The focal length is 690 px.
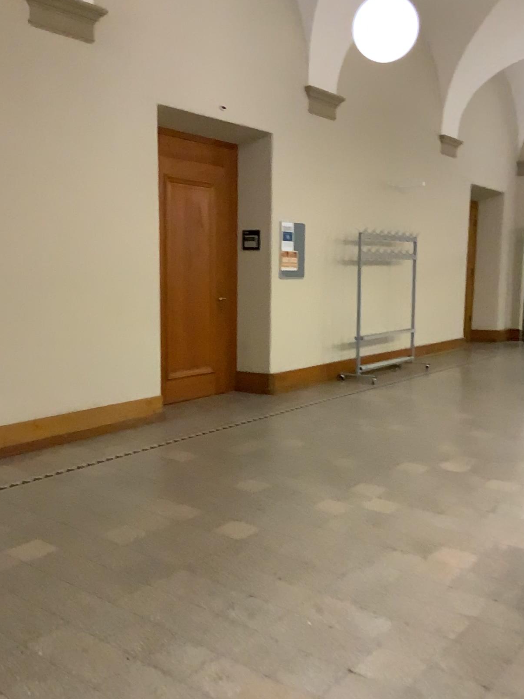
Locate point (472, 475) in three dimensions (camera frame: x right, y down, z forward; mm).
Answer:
(1326, 796, 4346)

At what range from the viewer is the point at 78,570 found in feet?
9.87

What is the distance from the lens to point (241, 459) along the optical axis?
4734mm

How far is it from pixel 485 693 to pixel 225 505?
192cm

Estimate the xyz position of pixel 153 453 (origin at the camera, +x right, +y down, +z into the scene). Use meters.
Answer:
(-0.76, 0.73, 4.88)

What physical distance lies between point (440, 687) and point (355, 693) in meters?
0.28

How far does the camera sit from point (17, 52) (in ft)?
15.6

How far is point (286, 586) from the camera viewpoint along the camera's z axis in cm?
288

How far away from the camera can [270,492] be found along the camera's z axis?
4.06 metres

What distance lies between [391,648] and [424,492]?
172cm

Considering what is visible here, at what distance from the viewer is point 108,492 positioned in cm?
404

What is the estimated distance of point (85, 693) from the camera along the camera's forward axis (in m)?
2.16

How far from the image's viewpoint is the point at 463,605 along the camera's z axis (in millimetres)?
2726

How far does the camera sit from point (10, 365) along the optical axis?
489cm

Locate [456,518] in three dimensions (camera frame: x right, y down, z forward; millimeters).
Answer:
(1030, 894, 3658)
